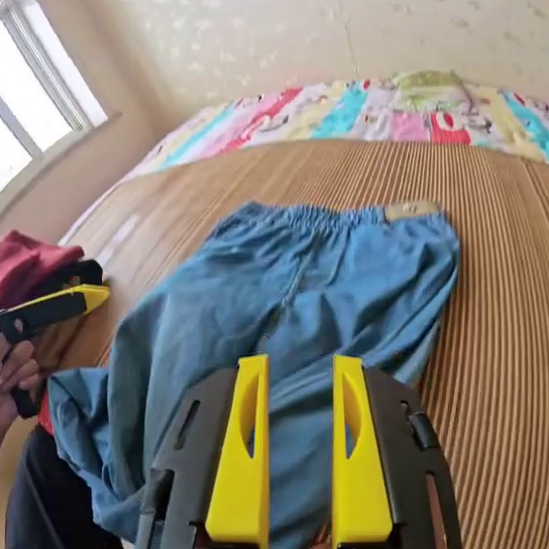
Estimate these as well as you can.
<question>depth check: point (419,271) beyond point (484,407)? (Y/N)</question>
<answer>Y</answer>
<question>How far is point (167,265) away from point (474,219)? I need it in inches.</question>
<answer>21.9</answer>
<question>Tell me how far into the scene point (51,343) sits, measured from the camera. I need it in inches.</question>
<answer>18.6</answer>
<question>From this vantage point, how far off is point (167,265)? I need it in inches.</question>
<answer>21.6</answer>
